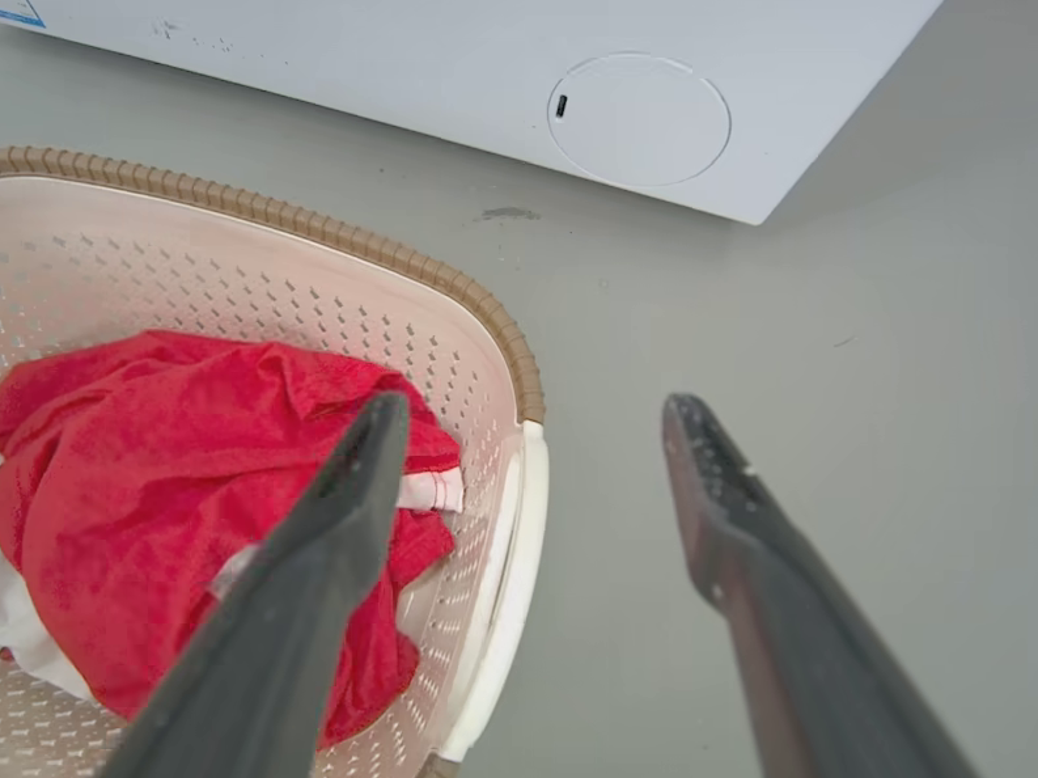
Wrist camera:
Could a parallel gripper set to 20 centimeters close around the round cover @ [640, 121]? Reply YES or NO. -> YES
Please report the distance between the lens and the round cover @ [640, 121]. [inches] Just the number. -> 16.2
